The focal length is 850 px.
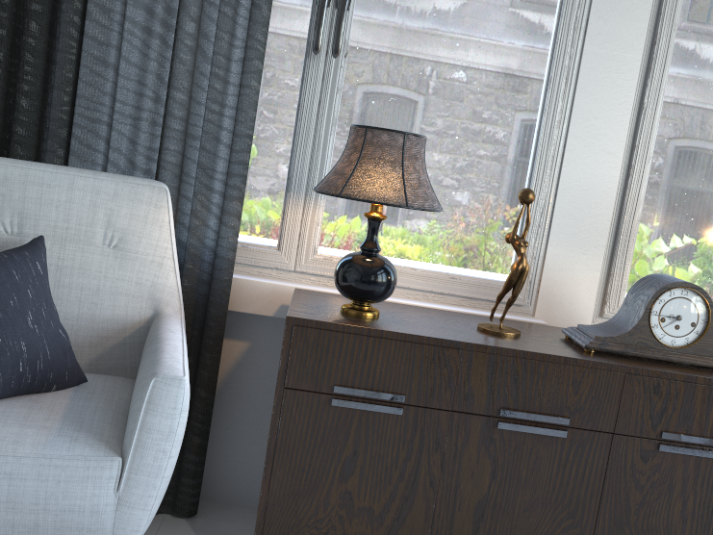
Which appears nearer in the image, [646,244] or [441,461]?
[441,461]

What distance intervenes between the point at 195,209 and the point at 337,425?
0.64m

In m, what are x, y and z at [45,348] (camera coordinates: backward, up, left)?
(-1.64, -0.15, 0.59)

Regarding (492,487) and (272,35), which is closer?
(492,487)

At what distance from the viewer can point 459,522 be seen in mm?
1758

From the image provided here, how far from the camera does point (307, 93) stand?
212 cm

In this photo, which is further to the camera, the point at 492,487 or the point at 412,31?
the point at 412,31

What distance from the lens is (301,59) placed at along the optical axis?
84.1 inches

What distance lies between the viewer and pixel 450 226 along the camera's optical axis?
2.20 metres

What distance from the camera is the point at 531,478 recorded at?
175 cm

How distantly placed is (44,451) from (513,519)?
0.93 metres

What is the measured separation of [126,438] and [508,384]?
29.5 inches

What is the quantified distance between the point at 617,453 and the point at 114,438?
997mm

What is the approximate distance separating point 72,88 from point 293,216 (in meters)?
0.60

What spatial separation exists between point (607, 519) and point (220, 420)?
100 cm

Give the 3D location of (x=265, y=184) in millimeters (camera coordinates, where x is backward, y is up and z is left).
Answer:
(-2172, 211, 232)

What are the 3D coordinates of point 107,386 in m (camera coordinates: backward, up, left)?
(-1.78, -0.25, 0.52)

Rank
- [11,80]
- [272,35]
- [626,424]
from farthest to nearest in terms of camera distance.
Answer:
[272,35], [11,80], [626,424]

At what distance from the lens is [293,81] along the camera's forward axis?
2.14 meters

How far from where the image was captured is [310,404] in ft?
5.63

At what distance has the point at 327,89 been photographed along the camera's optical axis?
2120 millimetres

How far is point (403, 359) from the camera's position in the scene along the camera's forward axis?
1.71 m

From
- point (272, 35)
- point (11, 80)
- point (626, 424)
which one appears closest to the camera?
point (626, 424)
